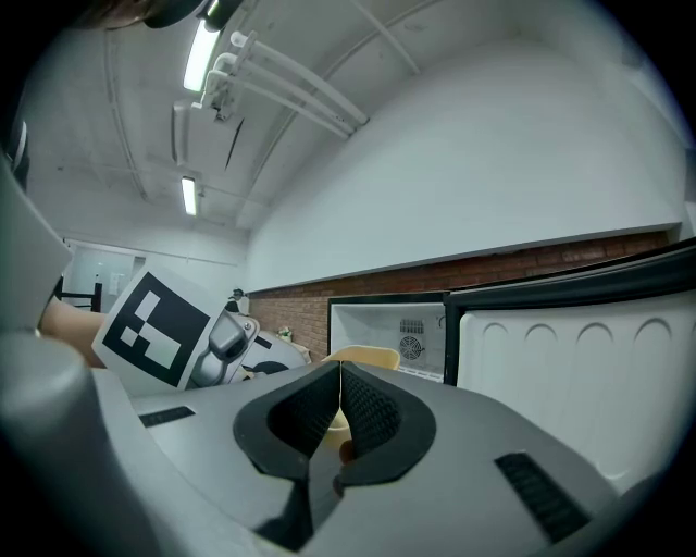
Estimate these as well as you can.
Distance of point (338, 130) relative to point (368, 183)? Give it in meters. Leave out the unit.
0.797

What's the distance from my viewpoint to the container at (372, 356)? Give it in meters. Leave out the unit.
0.256

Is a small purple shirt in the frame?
no

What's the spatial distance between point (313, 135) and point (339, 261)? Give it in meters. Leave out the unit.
1.734

